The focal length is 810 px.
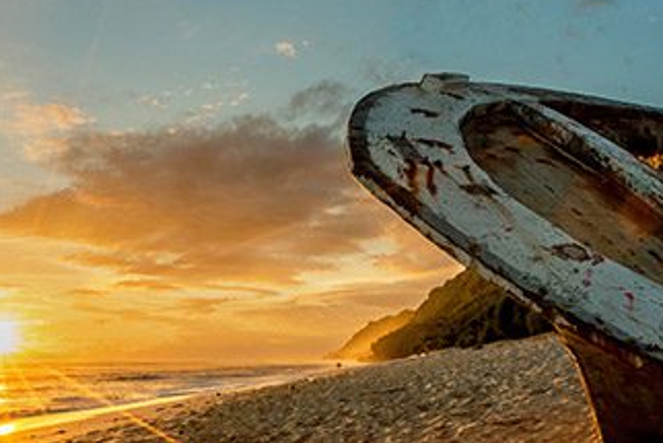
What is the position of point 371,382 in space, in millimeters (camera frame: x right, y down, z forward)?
(850, 3446, 17004)

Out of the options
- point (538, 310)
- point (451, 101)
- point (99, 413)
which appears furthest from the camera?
point (99, 413)

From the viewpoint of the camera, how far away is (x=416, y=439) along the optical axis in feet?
24.6

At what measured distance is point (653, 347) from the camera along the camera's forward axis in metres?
3.09

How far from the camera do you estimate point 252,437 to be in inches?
374

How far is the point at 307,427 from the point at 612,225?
603cm

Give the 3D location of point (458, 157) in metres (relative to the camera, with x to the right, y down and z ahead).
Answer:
(0.63, -0.31, 4.10)

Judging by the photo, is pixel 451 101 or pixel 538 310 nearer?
pixel 538 310

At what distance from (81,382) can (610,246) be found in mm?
40711

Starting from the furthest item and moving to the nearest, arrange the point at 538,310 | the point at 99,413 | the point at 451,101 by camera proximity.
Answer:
the point at 99,413 > the point at 451,101 > the point at 538,310

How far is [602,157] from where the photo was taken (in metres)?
5.17

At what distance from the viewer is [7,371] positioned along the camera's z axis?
232 feet

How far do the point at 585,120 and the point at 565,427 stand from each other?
8.23 ft

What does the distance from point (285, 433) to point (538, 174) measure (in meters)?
5.63

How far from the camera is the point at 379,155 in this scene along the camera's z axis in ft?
13.1

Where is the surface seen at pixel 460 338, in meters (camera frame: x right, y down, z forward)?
(5.39, 4.99, 33.80)

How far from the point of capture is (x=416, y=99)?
4754 mm

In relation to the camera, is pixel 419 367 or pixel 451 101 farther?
pixel 419 367

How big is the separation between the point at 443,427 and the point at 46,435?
331 inches

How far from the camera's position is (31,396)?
28.8 m

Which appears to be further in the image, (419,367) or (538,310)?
(419,367)

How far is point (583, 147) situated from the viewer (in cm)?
528

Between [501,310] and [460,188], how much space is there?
27239 mm
